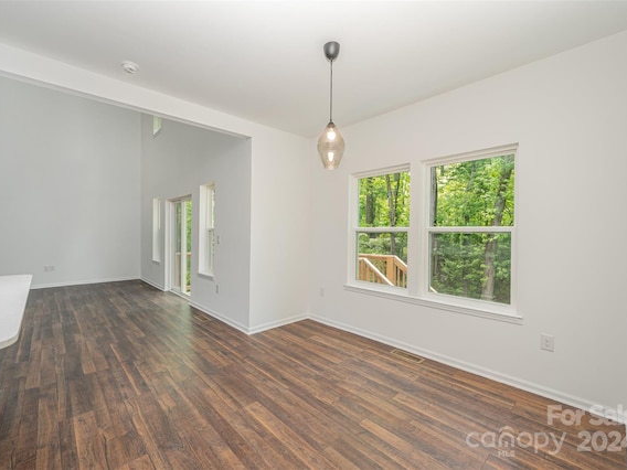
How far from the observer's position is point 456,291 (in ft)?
9.60

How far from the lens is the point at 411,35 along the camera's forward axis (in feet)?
6.69

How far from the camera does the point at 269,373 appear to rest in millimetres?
2685

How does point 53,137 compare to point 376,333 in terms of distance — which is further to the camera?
point 53,137

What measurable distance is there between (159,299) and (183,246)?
109 cm

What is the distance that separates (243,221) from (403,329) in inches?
92.9

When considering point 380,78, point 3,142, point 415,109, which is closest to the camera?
point 380,78

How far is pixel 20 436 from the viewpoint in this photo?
5.89ft

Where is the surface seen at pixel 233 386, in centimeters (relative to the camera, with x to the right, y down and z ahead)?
(-68, 129, 244)

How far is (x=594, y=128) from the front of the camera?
212cm

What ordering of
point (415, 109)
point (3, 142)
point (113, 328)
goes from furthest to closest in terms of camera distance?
point (3, 142) → point (113, 328) → point (415, 109)

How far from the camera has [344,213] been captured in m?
3.88

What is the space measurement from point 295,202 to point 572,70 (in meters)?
3.06

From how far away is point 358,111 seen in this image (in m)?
3.36

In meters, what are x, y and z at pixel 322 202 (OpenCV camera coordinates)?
(0.13, -0.47, 4.17)

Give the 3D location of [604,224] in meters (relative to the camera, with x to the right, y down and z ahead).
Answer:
(2.05, -0.07, 2.08)

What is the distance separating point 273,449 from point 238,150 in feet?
11.0

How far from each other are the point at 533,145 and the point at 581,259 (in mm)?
958

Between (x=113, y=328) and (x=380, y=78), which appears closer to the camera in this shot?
(x=380, y=78)

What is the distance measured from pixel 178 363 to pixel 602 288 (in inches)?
142

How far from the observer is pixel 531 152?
2400mm

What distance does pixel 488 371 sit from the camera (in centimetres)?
261

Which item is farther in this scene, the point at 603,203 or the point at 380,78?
the point at 380,78
